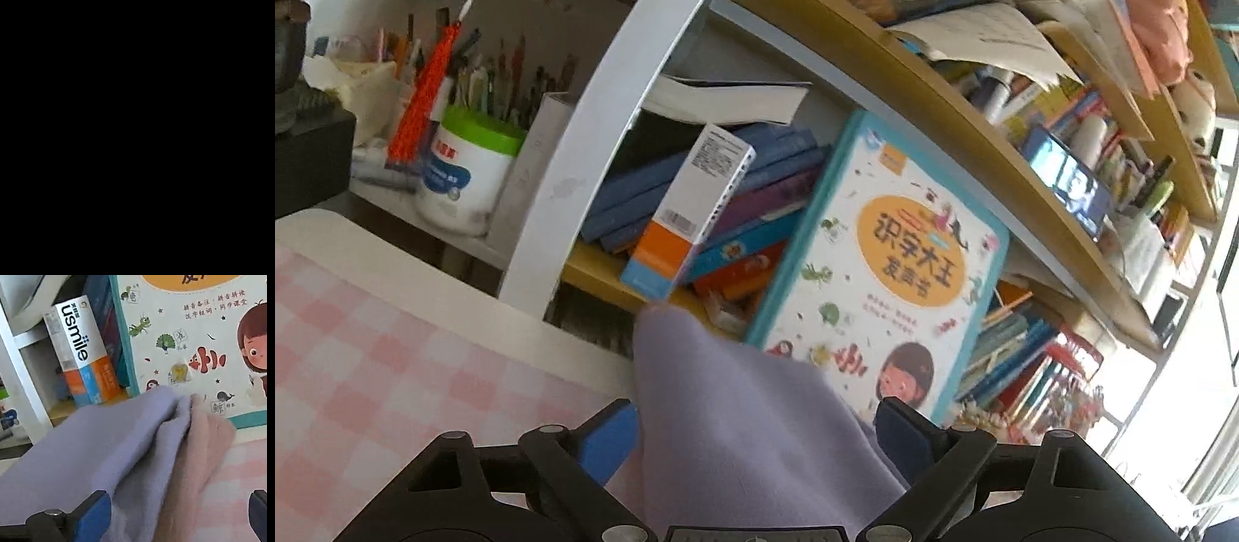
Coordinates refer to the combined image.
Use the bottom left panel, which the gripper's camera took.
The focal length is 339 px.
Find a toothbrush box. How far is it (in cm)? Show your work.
Pixel: (81, 351)
Edge pixels: (59, 362), (104, 345)
Apparent size = √((104 - 59)² + (362 - 345)²) = 48 px
Actual size ≈ 6.5 cm
Distance = focal length × actual size / apparent size = 339 × 6.5 / 48 = 45.9 cm
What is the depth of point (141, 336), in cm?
36.8
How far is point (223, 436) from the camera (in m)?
0.312
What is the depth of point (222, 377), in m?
0.340
